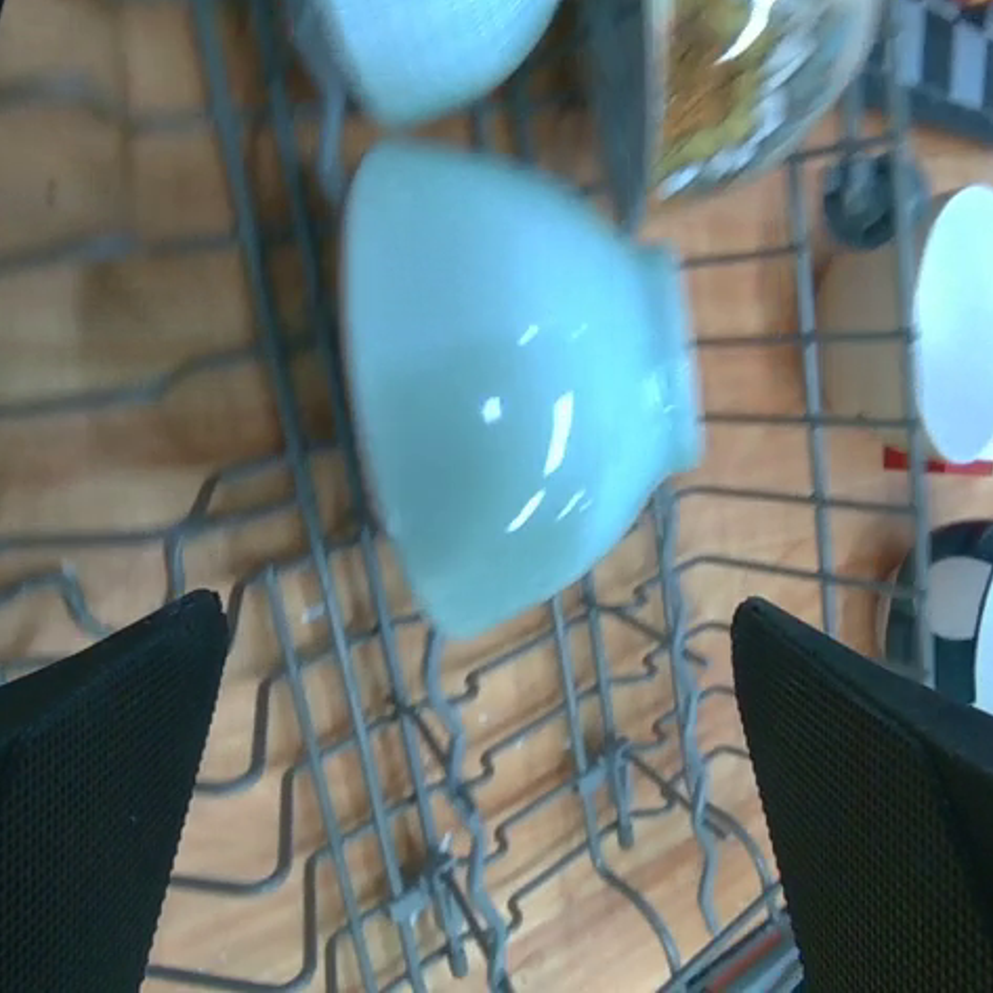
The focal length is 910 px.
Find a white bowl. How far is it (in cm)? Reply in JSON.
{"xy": [519, 372], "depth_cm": 17.7}
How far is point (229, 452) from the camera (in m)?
0.239
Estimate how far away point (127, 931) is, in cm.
10.8
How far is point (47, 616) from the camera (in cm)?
21.3
